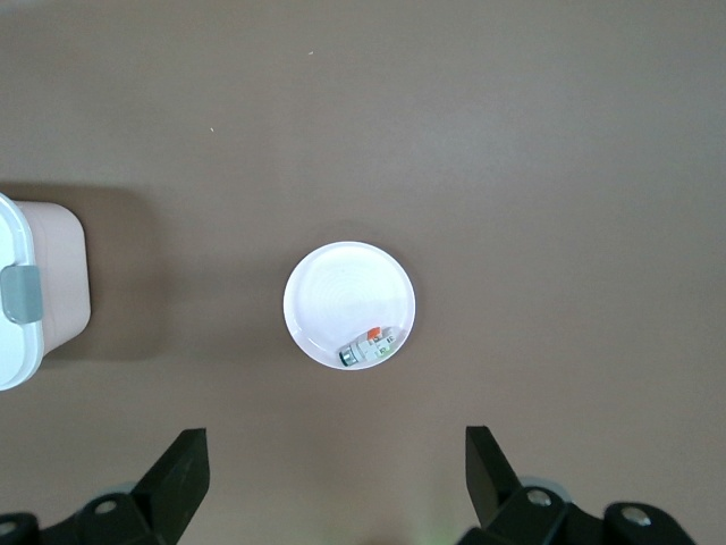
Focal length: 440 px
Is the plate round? Yes, it is.
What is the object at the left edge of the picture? It is a white container with a pale blue lid and a grey-blue clip.
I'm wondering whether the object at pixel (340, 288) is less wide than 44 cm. Yes
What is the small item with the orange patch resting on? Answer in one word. Plate
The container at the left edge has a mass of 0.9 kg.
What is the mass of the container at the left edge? 0.9 kg
